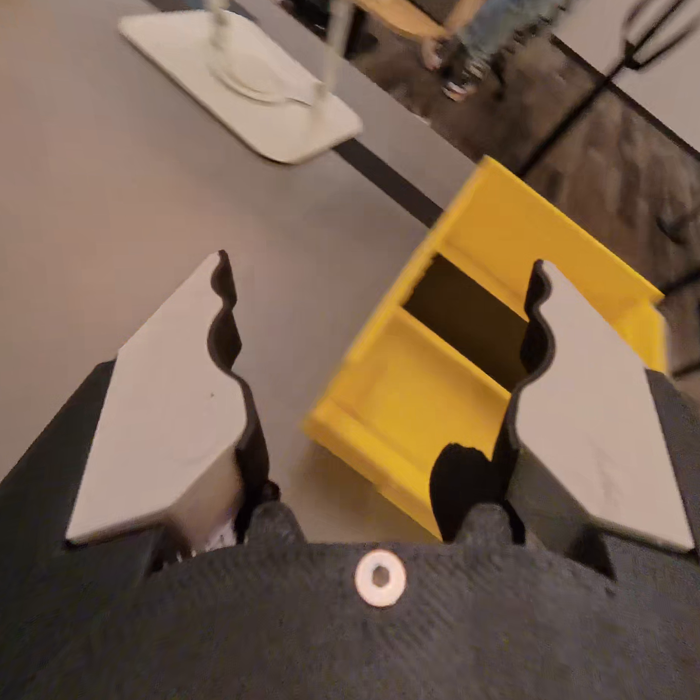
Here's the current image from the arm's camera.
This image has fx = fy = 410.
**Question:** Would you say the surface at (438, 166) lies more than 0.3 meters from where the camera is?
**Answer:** Yes.

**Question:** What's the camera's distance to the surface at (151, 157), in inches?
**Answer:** 14 inches.

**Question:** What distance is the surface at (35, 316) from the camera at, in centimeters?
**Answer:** 27 centimeters.

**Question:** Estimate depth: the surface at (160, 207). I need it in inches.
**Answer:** 13 inches.

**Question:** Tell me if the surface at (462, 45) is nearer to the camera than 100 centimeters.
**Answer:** No.

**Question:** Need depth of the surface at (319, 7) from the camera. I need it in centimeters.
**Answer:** 172 centimeters.

